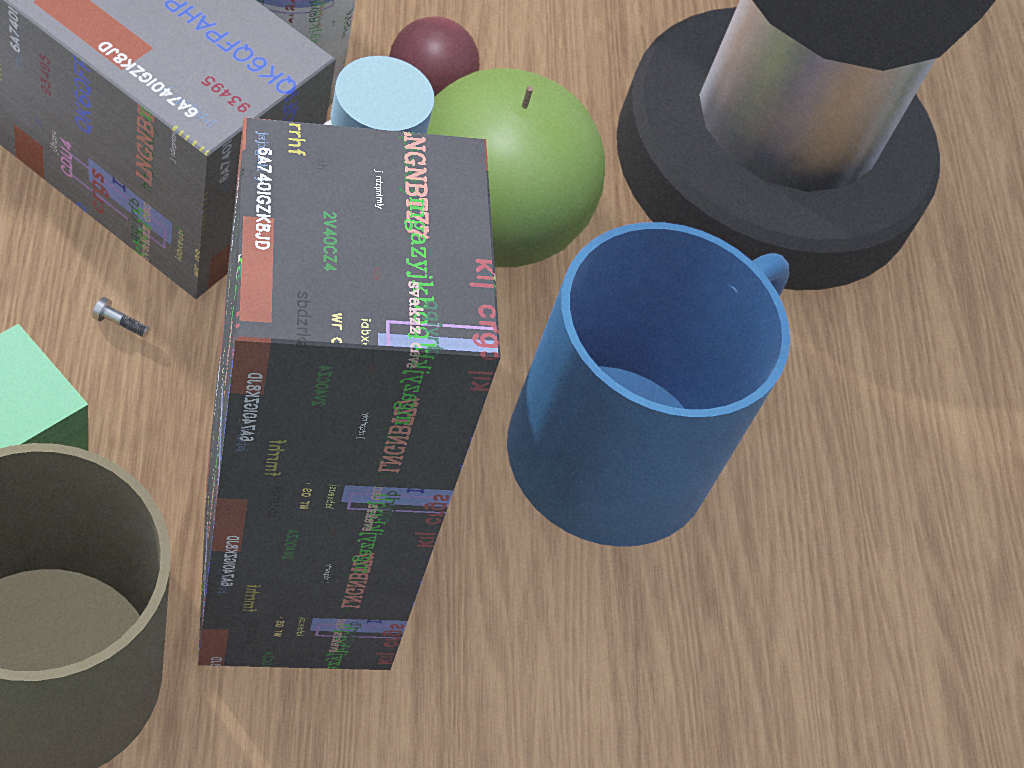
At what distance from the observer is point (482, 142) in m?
0.465

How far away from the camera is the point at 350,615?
21.75 inches

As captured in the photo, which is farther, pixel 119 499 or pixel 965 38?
pixel 965 38

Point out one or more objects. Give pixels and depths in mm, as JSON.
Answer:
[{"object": "mug", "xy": [663, 349], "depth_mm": 663}, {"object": "box", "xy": [342, 387], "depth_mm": 435}]

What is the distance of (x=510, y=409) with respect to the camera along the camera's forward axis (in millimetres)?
664

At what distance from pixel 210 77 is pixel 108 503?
168mm

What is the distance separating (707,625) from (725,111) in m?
0.220

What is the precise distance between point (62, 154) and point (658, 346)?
24.6 cm

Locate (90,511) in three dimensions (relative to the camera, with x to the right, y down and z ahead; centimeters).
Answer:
(-13.8, 4.2, 54.6)

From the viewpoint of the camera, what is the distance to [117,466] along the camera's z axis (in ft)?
1.705

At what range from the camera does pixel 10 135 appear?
67.3 cm

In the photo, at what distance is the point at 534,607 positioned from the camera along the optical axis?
61.9 cm

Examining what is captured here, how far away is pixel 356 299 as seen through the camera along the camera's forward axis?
0.428 m

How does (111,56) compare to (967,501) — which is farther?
(967,501)

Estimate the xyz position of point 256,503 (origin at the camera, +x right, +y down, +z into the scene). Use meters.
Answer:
(-0.074, 0.035, 0.485)

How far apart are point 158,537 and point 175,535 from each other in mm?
97

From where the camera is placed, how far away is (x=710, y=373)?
2.137ft

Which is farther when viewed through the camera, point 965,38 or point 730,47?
point 965,38
